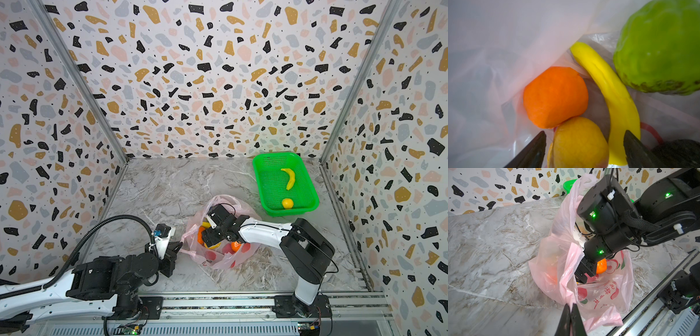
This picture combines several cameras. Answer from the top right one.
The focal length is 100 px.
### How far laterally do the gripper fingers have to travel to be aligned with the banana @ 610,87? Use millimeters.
right by 30

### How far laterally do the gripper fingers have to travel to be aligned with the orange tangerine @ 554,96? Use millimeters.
left by 28

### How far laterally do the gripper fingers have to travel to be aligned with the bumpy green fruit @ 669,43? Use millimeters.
right by 56

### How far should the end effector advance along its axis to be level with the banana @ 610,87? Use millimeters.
32

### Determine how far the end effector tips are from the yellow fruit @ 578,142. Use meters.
0.010

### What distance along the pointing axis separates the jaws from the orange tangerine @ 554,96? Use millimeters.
17

